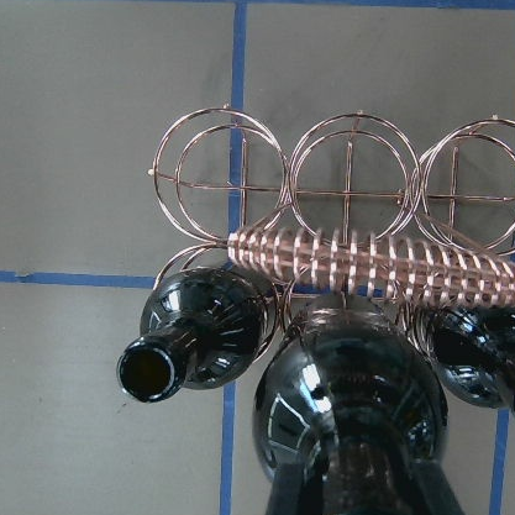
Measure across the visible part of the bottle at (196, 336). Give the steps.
Actual span ≈ 6.8 cm
Edges: (144, 312), (251, 362)
Span in pixels = √((251 - 144)² + (362 - 312)²) = 118 px
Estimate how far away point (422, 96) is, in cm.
47.0
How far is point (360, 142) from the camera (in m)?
0.476
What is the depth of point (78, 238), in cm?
49.1
